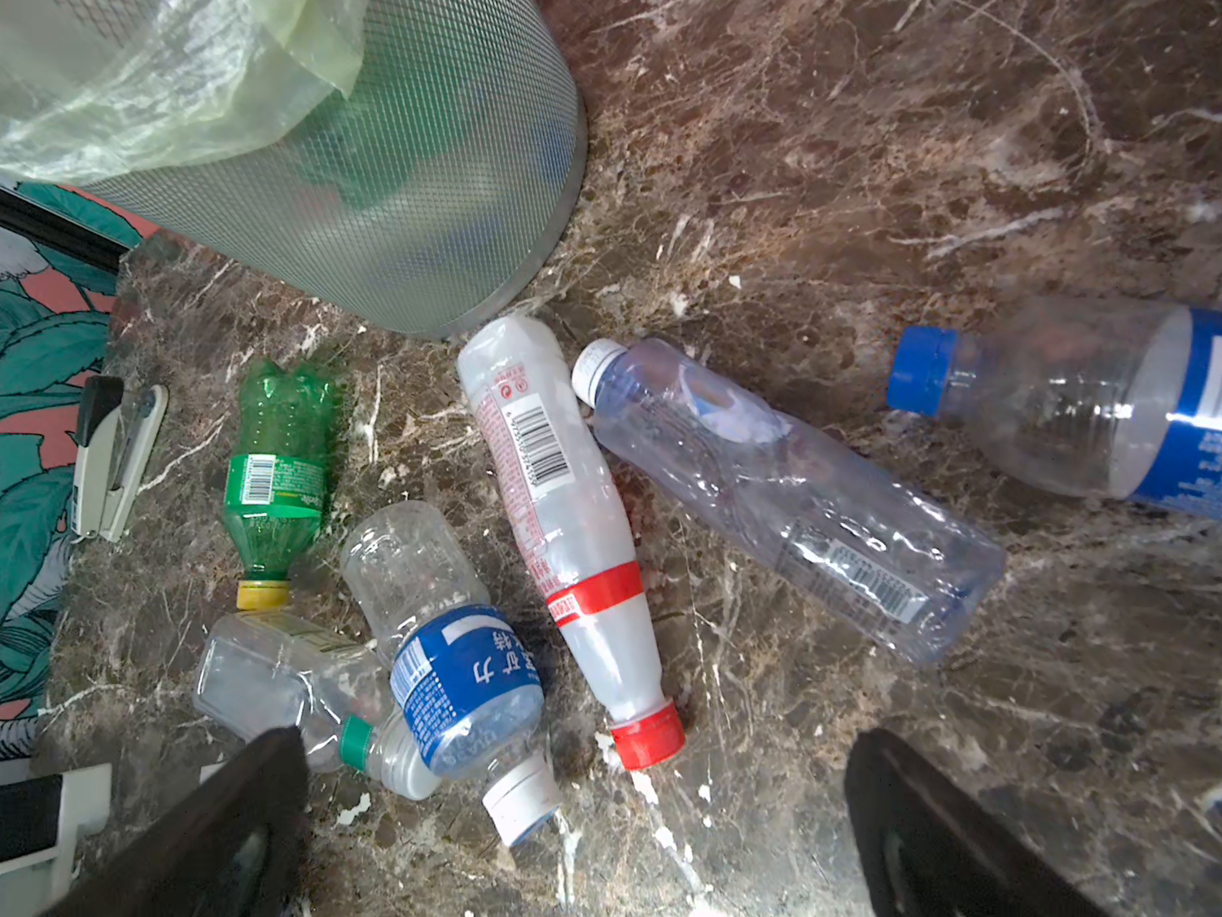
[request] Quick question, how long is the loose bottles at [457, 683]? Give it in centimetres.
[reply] I'd put the loose bottles at [457, 683] at 16.0 cm.
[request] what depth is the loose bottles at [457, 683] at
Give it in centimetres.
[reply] It's about 24.5 cm away.
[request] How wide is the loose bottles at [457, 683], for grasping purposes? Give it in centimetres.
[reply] Roughly 6.2 cm.
